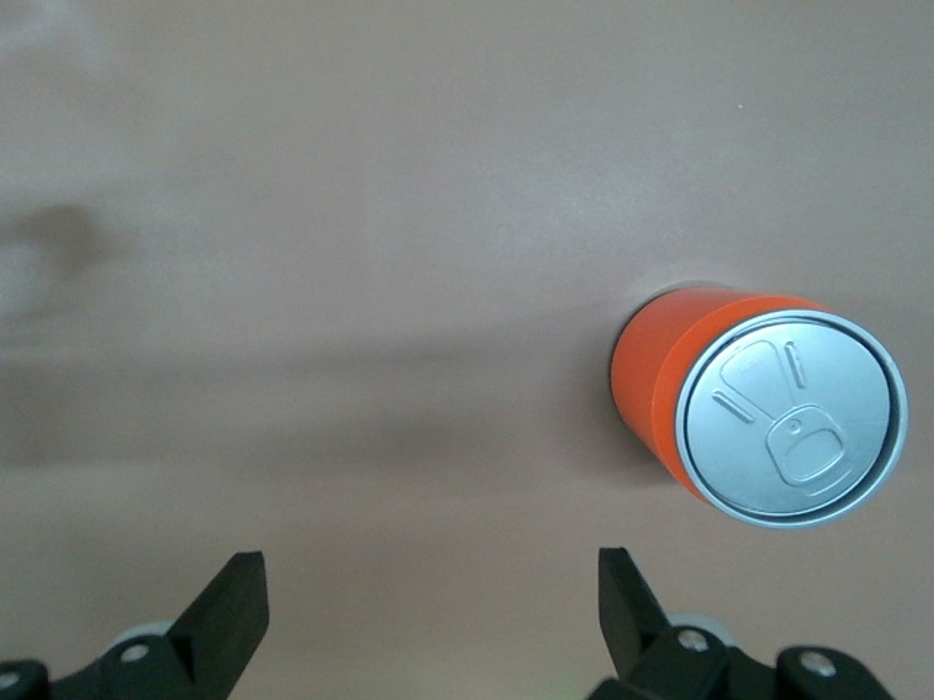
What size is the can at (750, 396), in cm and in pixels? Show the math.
Real size ≈ 25.3 cm
Edges: (624, 328), (889, 472)
Apparent size = √((889 - 624)² + (472 - 328)²) = 302 px
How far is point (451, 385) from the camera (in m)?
0.63
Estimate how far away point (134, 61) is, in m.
0.60
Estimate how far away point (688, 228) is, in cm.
59.3
